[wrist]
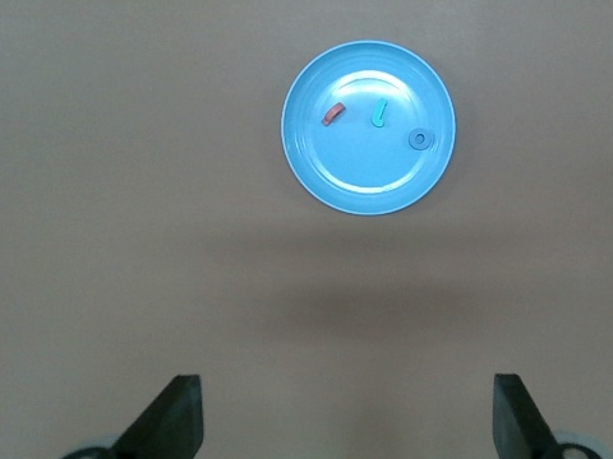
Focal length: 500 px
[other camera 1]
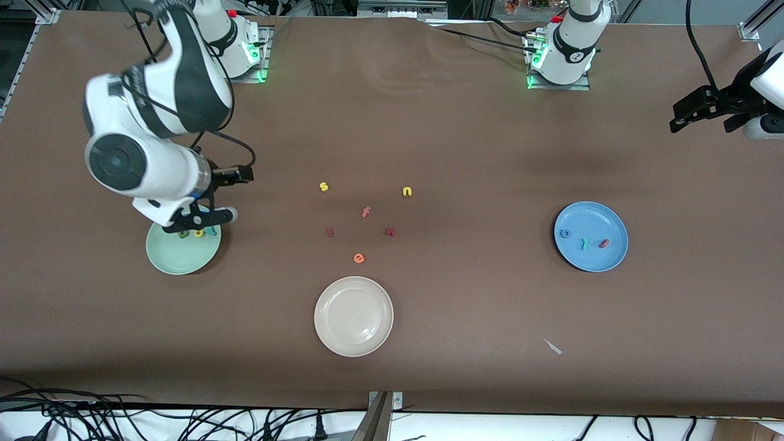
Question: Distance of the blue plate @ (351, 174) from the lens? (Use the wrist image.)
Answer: Roughly 23.2 inches.

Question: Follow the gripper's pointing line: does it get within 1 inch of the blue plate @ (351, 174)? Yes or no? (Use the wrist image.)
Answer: no

